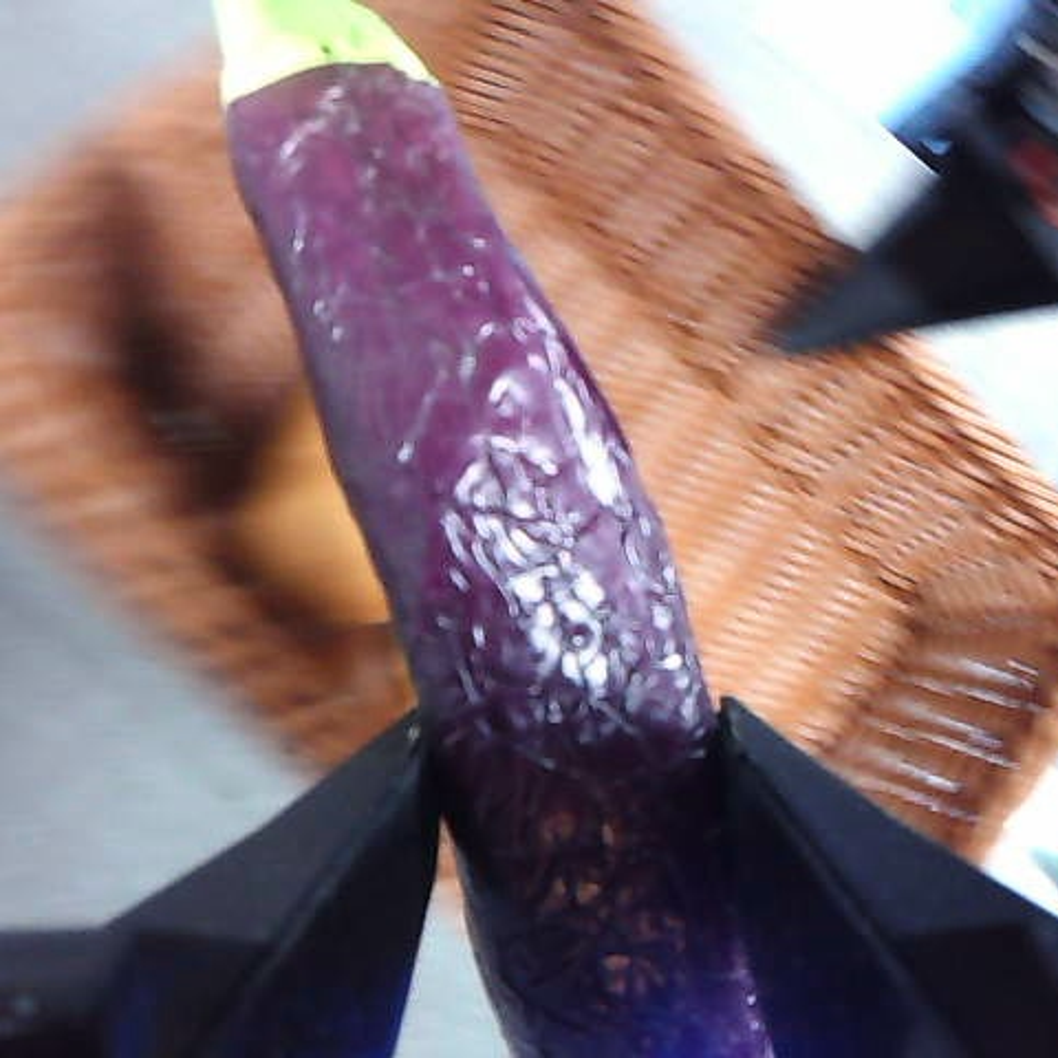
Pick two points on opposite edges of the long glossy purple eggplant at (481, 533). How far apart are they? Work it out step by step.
Physical size ≈ 3.3 cm
Edge pixels: (376, 566), (639, 484)
Apparent size = √((639 − 376)² + (566 − 484)²) = 275 px
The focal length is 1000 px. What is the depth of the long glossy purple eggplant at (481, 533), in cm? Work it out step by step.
Depth = focal length × physical size ÷ apparent size = 1000 × 3.3 ÷ 275 = 12.0 cm
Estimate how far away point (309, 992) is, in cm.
8.8
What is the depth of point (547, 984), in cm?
12.0
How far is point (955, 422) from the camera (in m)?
0.334
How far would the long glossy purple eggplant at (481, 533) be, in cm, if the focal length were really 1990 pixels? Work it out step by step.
Depth = focal length × physical size ÷ apparent size = 1990 × 3.3 ÷ 275 = 23.9 cm
